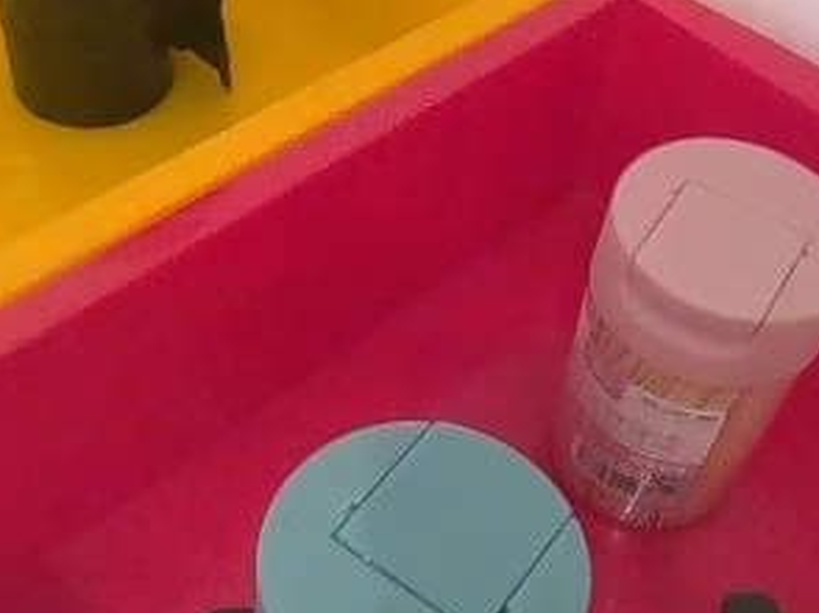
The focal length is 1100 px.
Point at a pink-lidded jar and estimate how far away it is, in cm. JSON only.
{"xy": [706, 327], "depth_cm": 19.9}
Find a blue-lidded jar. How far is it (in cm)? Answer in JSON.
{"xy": [419, 597], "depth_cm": 15.0}
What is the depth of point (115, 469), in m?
0.237
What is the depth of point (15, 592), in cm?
23.3
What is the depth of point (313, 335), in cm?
26.2
